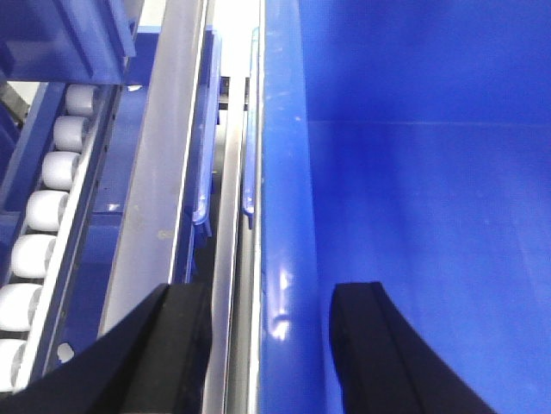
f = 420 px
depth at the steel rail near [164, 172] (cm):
30.5
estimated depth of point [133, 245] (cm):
27.4
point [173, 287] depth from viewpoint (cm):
10.6
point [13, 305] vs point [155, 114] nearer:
point [13, 305]
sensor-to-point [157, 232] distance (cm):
27.9
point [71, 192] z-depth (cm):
33.9
